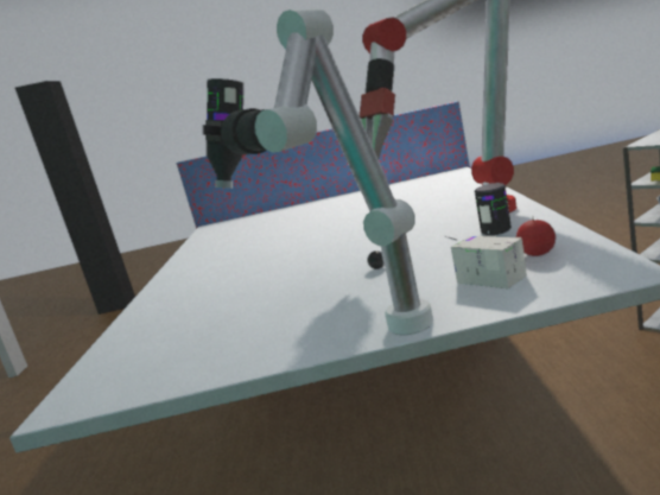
**Question:** Given 2 m, is the bottle @ <217, 108> nearer the camera than that? Write 1 for yes and 0 for no.
**Answer:** 1

**Question:** Which of the can @ <493, 209> and the box @ <489, 261> is at the greater distance from the camera?
**Answer:** the can

**Question:** how far away is the spot at <451, 357> from the camera in this shot
**Answer:** 2.17 m, roughly.

**Question:** Tell me how far it is between the can @ <493, 209> and the bottle @ <217, 108>.
**Answer:** roughly 0.65 m

**Question:** I need to know: is the spot at <138, 344> over 2 m from the camera? Write 1 for yes and 0 for no.
**Answer:** 0

**Question:** Tell me the distance between the camera and the spot at <298, 281>.
**Answer:** Close to 1.36 m.

